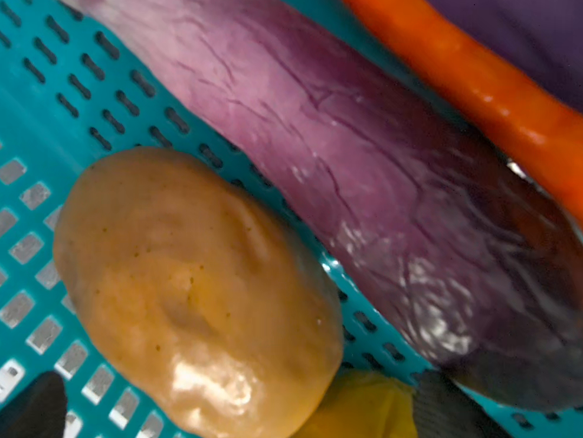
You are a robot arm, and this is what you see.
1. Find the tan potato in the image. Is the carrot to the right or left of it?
Right
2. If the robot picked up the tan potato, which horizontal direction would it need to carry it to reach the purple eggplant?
Right
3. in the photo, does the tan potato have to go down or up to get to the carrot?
Up
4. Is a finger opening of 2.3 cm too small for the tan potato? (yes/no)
Yes
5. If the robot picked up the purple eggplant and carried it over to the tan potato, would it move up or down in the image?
Down
